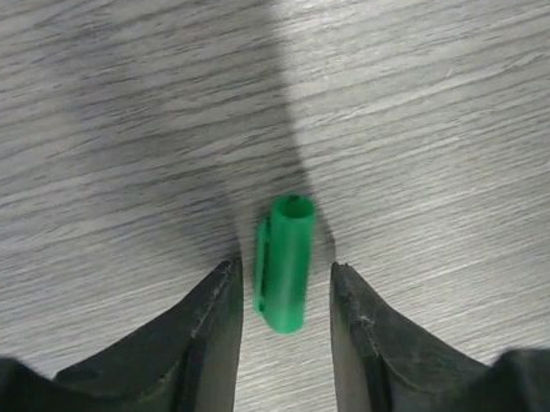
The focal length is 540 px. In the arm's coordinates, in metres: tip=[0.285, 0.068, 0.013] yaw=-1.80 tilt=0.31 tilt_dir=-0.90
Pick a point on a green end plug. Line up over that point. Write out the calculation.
Green end plug: pixel (283, 234)
Where the gripper would land: (283, 271)
Offset right in the image: about 0.000 m
Offset up in the image: about 0.017 m
Image right, in the arm's axes = (cos(yaw), sin(yaw)) = (cos(-1.80), sin(-1.80)) = (-0.227, -0.974)
Image up, in the arm's axes = (-sin(yaw), cos(yaw)) = (0.974, -0.227)
Move = offset right * image right + offset up * image up = 0.000 * (-0.227, -0.974) + 0.017 * (0.974, -0.227) = (0.017, -0.004) m
Goal = tip + move = (0.285, 0.068) + (0.017, -0.004) = (0.302, 0.064) m
Length of the move = sqrt(0.017^2 + (-0.004)^2) = 0.017 m
Already lined up (within 0.02 m)? 0.017 < 0.02, so yes
